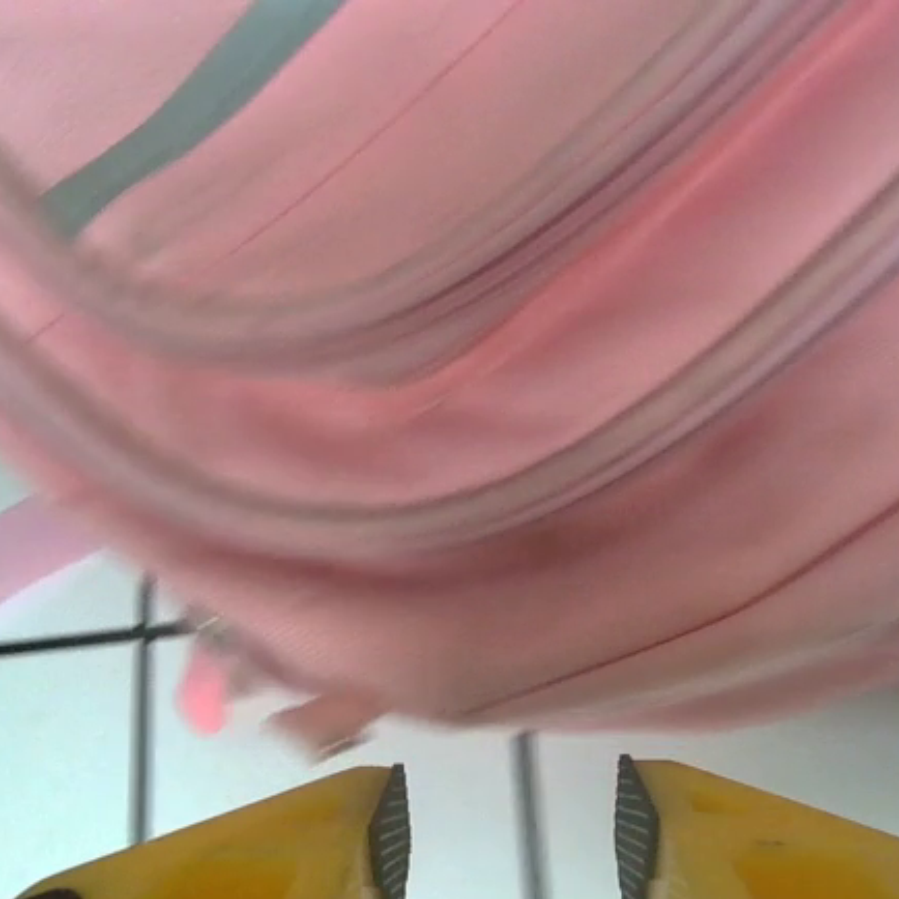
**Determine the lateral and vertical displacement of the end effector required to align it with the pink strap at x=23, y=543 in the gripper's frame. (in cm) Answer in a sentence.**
Aligning the claw with the pink strap at x=23, y=543 in the gripper's frame takes 13.7 centimeters to the left and 4.1 centimeters down.

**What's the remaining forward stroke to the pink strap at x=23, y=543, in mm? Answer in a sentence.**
The pink strap at x=23, y=543 lies ahead of the gripper tips, along the gripper axis, by 134 millimeters.

